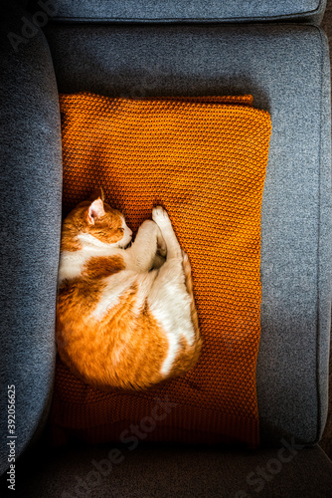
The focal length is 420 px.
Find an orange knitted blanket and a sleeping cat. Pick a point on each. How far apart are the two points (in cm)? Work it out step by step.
Orange knitted blanket: at (211, 234), depth ~ 90.7 cm
Sleeping cat: at (124, 299), depth ~ 85.0 cm
Difference across the image ~ 22.3 cm
Depth difference = 90.7 - 85.0 = 5.7 cm
Straight-line distance = sqrt(difference across the image**2 + depth difference**2) = sqrt(22.3**2 + 5.7**2) = 23.0 cm
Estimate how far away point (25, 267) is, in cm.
76.4
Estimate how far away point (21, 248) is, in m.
0.76
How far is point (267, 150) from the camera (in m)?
0.90
